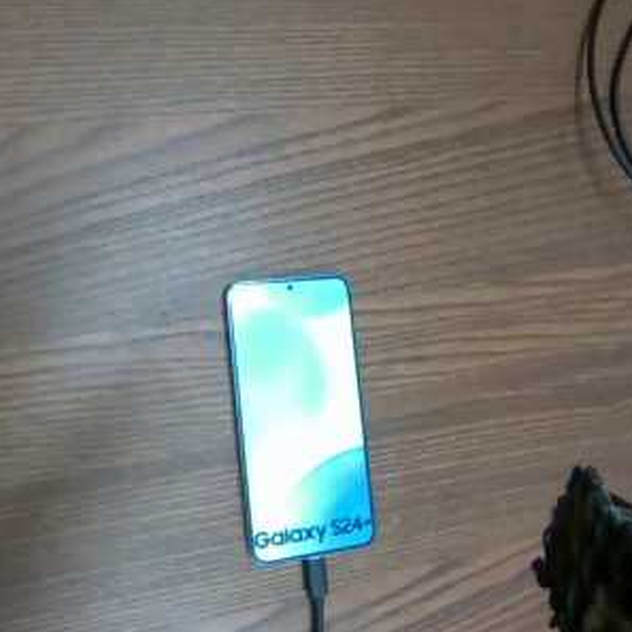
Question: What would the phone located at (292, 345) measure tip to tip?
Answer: 0.16 m.

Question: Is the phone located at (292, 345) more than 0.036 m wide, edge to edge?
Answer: Yep.

